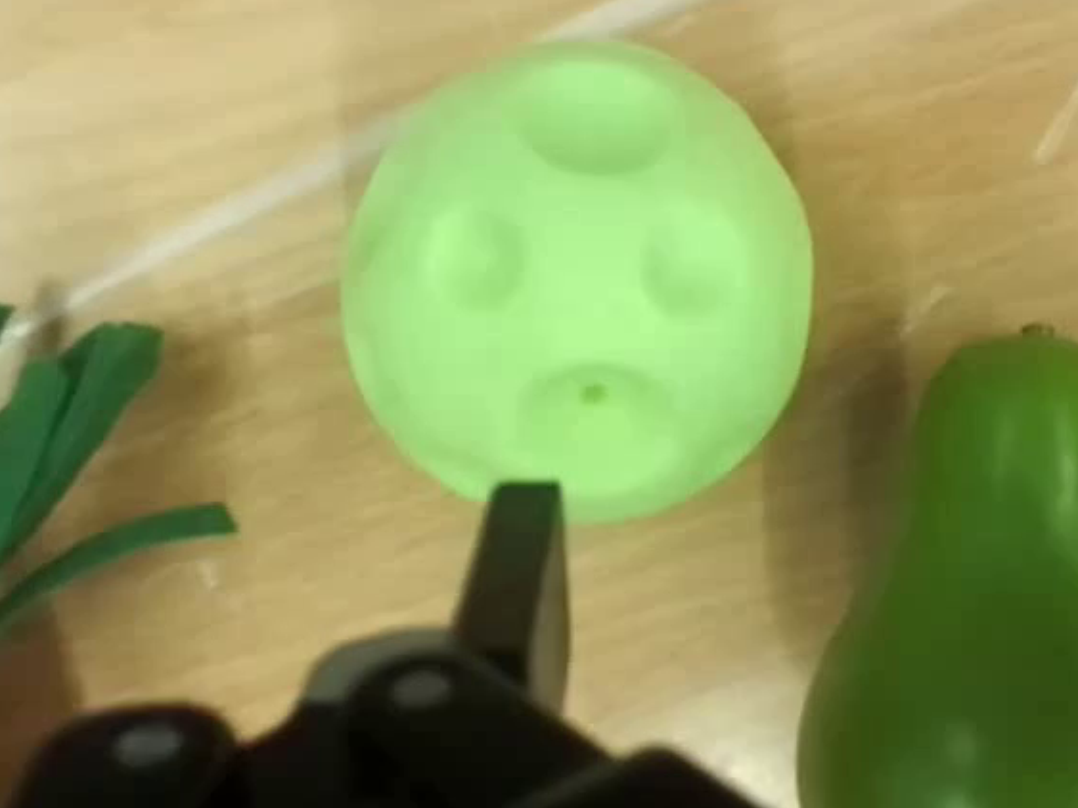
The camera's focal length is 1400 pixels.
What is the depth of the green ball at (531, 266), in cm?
19.0
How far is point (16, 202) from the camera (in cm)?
21.3
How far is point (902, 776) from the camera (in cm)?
18.1
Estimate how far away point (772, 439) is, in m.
0.226
